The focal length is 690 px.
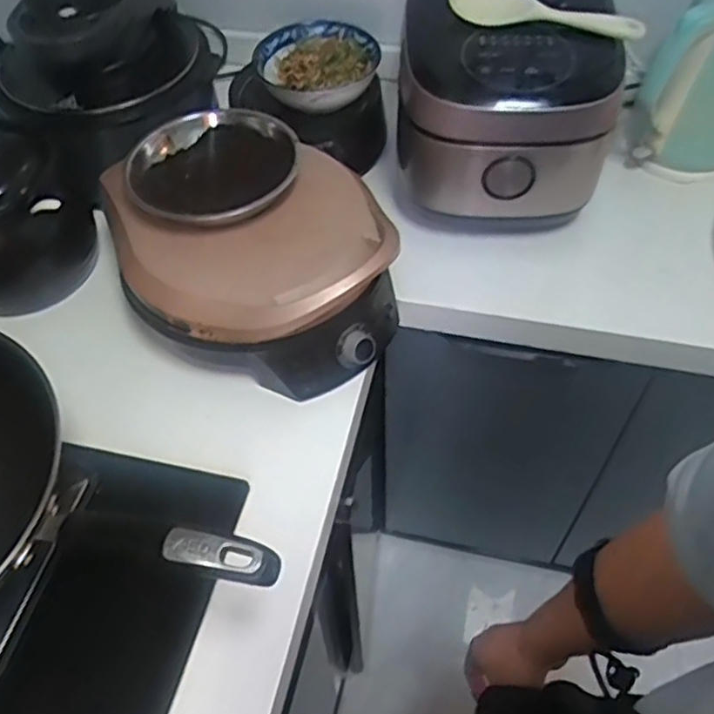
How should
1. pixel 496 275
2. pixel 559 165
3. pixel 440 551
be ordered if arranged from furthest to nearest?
pixel 440 551
pixel 496 275
pixel 559 165

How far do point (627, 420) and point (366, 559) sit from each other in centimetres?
68.1

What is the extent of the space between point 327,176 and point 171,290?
21.4cm

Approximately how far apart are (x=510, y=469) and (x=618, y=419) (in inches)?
11.13

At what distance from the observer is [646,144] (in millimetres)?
933

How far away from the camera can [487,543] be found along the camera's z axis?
4.677 ft

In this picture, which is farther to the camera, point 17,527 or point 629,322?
point 629,322

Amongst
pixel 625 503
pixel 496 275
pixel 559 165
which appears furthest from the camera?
pixel 625 503

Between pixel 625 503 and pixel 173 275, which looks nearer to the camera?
pixel 173 275

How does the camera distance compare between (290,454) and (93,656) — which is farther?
(290,454)

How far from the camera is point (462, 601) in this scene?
1435 millimetres

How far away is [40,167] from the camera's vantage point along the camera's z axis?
2.645 ft

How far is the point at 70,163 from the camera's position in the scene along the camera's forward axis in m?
0.862

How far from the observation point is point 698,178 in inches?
36.79

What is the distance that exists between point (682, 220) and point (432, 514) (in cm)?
75.6

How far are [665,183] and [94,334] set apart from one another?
2.514 feet

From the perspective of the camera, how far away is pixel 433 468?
1.295 metres

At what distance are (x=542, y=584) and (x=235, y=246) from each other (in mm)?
1039

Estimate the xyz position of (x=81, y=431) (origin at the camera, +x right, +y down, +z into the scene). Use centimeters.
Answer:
(-30.2, 8.2, 74.9)

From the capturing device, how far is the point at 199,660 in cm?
58.8

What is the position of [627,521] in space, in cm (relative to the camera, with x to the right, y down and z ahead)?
(49.4, 30.0, 124.8)

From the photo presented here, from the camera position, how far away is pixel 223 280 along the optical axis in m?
0.702

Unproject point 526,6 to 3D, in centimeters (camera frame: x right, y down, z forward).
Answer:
(18.8, -38.9, 78.2)
